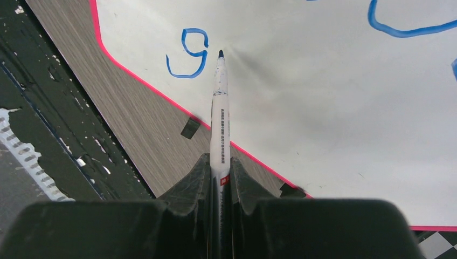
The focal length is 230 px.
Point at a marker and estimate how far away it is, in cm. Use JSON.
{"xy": [219, 244], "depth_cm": 9.5}
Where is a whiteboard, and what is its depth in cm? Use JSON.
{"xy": [343, 81], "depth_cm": 13.7}
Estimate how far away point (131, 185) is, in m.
0.310
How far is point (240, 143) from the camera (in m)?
0.252
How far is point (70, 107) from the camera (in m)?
0.276
